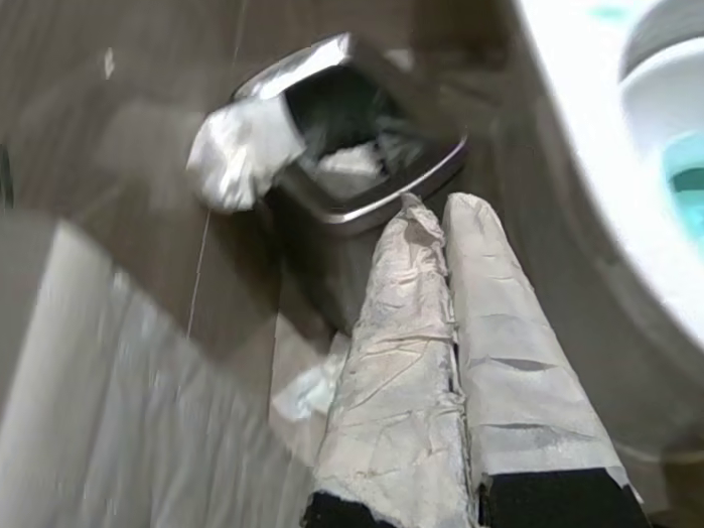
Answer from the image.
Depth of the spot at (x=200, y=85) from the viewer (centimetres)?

approx. 63.5 cm

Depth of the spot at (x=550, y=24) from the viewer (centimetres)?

approx. 51.7 cm

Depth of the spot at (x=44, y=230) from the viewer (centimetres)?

approx. 21.9 cm

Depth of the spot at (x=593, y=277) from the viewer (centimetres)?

approx. 51.3 cm

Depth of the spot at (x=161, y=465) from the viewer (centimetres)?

approx. 27.4 cm

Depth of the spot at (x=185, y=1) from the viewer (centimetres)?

approx. 59.7 cm

